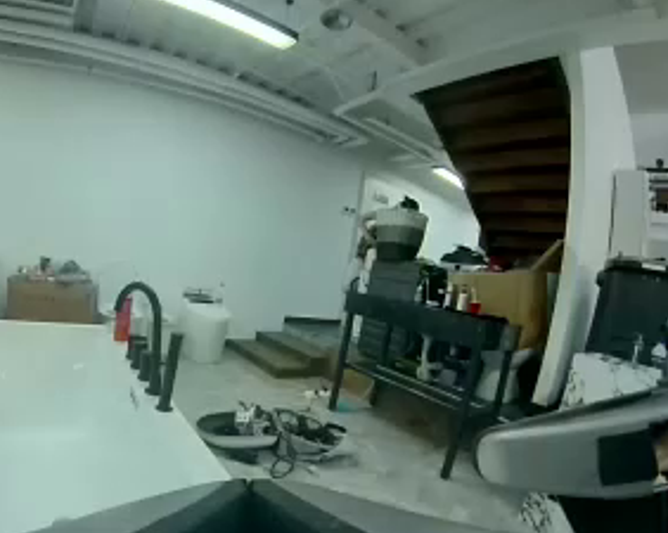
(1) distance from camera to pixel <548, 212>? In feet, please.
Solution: The depth is 13.9 feet.
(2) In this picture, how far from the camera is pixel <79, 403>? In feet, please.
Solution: Estimated at 4.4 feet.
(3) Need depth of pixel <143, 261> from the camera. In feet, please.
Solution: The depth is 11.3 feet.
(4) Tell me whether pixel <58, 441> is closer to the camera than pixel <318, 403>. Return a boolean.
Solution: True
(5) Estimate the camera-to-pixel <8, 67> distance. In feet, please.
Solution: 7.8 feet or so.
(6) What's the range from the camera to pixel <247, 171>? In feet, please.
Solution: Around 13.8 feet.
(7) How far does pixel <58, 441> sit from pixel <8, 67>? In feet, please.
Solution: It comes to 11.8 feet.
